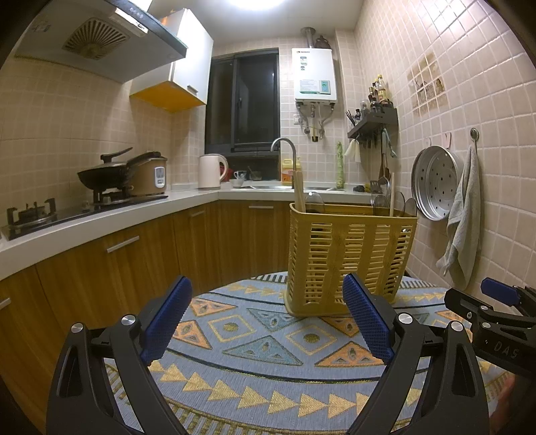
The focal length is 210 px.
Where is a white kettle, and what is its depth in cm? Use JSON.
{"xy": [209, 171], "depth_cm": 127.4}
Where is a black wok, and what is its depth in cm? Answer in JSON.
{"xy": [101, 174], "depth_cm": 60.3}
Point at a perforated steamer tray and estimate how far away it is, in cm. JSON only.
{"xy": [436, 182], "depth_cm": 57.8}
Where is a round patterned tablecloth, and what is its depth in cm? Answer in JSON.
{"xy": [268, 368], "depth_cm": 17.7}
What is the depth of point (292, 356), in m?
0.20
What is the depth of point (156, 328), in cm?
6.6
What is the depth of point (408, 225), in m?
0.24
